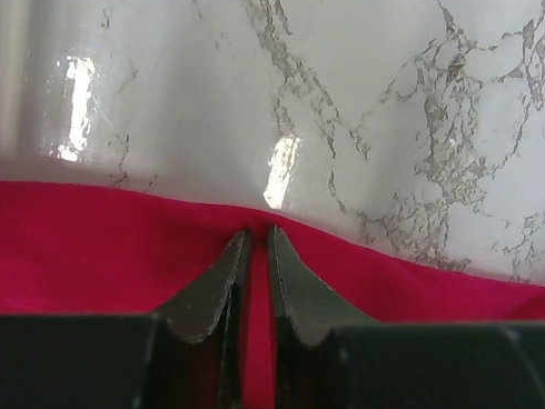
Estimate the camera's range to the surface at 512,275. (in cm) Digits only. 19
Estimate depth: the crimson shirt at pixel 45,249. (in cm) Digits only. 13
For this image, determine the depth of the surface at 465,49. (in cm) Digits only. 15
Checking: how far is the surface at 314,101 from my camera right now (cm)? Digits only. 14
